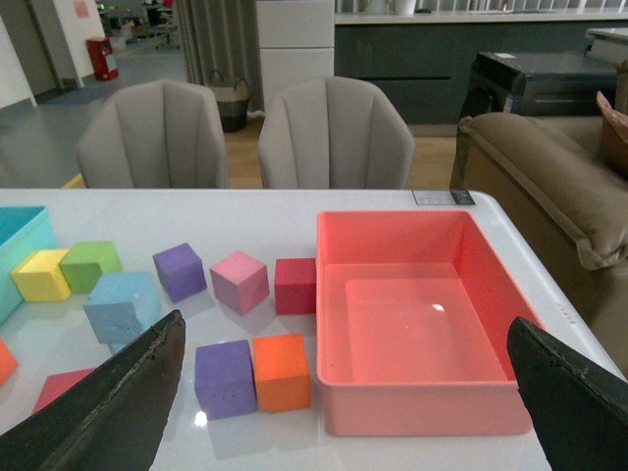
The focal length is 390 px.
Prompt: Where's the stacked blue block seen at 122,306 relative to the claw, left or right?
Response: left

Prompt: Determine the axial distance between the fingertips and the stacked blue block seen at 122,306.
Response: 28.2 centimetres

